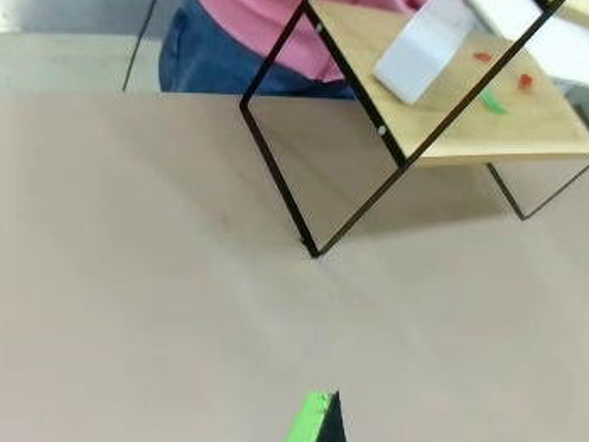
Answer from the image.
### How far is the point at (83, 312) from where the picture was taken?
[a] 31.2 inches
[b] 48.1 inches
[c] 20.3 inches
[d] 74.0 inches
[c] 20.3 inches

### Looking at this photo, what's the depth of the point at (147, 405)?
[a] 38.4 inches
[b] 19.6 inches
[b] 19.6 inches

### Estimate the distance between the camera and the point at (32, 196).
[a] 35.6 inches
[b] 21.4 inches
[b] 21.4 inches

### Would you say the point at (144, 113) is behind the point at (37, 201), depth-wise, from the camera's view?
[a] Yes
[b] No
[a] Yes

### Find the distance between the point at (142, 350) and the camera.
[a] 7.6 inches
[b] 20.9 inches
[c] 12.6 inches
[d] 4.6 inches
[b] 20.9 inches

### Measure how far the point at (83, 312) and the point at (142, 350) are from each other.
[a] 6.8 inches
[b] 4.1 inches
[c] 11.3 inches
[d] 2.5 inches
[d] 2.5 inches

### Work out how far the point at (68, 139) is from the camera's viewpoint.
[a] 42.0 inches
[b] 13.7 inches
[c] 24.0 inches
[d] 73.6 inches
[c] 24.0 inches

